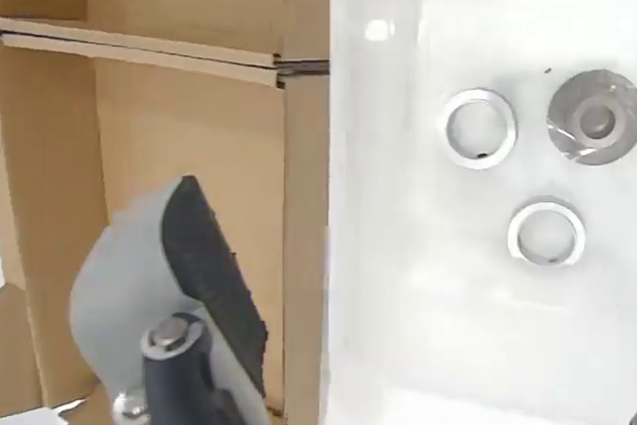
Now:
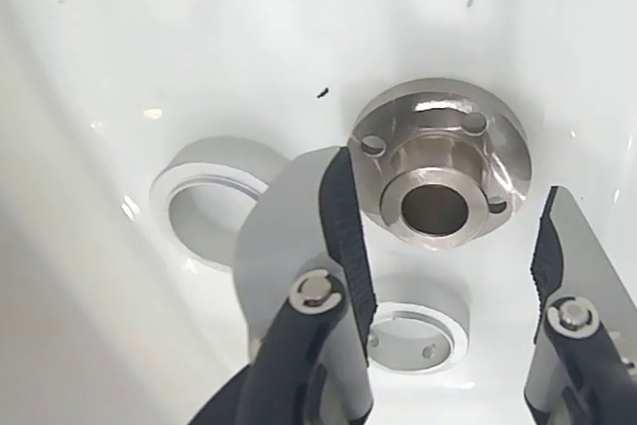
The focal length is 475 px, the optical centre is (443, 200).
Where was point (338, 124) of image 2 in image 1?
[548, 88]
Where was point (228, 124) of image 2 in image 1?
[492, 80]
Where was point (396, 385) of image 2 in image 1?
[516, 300]
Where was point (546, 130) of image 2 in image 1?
out of view
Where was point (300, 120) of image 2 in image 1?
[529, 83]
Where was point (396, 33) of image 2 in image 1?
[591, 46]
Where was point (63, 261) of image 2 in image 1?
[343, 158]
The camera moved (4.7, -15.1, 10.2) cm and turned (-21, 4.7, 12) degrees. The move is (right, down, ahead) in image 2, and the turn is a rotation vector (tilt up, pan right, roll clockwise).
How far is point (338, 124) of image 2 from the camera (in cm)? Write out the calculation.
Match in image 1: (548, 88)
Lens distortion: small
With the camera's turn undone = (548, 88) rotated by (21, -4.7, -12) degrees = (473, -139)
Parallax in y = -139 − 124 = -263 px
Pixels from centre = -139 − 200 = -339 px
Depth = (focal length × move down − pixels from centre × move ahead) ÷ parallax = (475 × (-15.1) − (-339) × 10.2) ÷ (-263) = (-7172.5 − (-3457.8)) ÷ (-263) = -3714.7 ÷ (-263) = 14.1 cm
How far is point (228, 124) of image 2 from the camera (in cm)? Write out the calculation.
Match in image 1: (492, 80)
Lens distortion: small
With the camera's turn undone = (492, 80) rotated by (21, -4.7, -12) degrees = (407, -138)
Parallax in y = -138 − 124 = -262 px
Pixels from centre = -138 − 200 = -338 px
Depth = (focal length × move down − pixels from centre × move ahead) ÷ parallax = (475 × (-15.1) − (-338) × 10.2) ÷ (-262) = (-7172.5 − (-3447.6)) ÷ (-262) = -3724.9 ÷ (-262) = 14.2 cm
